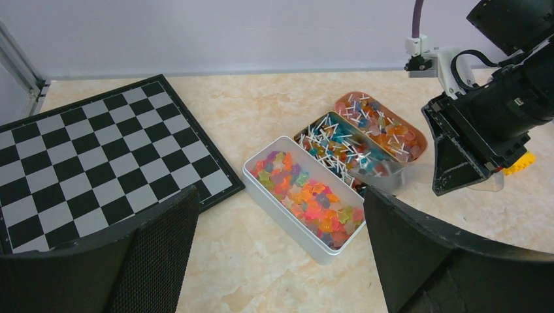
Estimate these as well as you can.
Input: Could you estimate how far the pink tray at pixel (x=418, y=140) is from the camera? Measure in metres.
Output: ~0.539 m
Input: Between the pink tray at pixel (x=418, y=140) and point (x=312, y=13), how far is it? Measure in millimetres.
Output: ~337 mm
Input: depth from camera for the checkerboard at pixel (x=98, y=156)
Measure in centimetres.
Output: ~45.2 cm
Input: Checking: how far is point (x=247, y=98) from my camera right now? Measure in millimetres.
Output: ~598 mm
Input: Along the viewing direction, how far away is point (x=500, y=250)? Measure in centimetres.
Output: ~6.8 cm
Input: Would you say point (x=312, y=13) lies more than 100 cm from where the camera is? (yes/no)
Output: no
